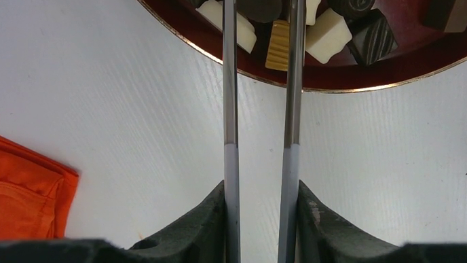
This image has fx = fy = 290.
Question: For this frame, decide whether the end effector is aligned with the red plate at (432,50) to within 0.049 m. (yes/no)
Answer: No

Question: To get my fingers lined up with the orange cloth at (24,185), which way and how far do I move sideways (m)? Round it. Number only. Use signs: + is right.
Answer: -0.19

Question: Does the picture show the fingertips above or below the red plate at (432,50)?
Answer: Below

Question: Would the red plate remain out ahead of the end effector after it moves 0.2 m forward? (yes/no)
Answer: No

